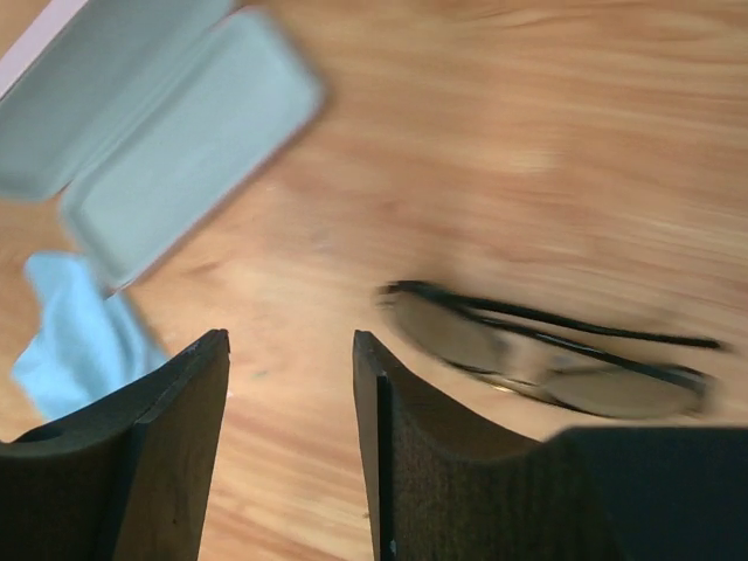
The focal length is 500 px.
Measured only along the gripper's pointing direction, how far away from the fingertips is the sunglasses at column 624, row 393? 2.7 centimetres
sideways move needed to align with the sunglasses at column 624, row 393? right by 15.1 centimetres
